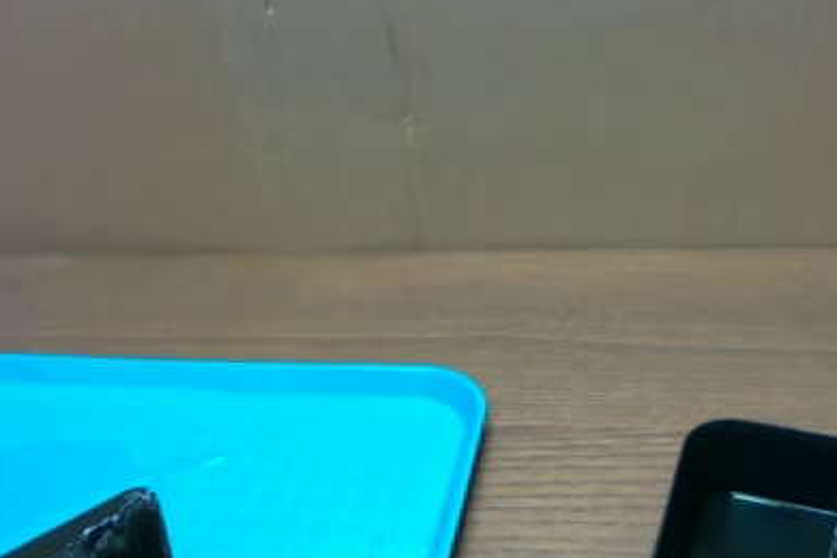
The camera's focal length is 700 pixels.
- Report the distance the tray located at x=303, y=458 lies ahead of the fingertips along the gripper's heading. Measure in mm.
- 241 millimeters
- Which way to the tray located at x=303, y=458 from the tool tip, left or right?
- left
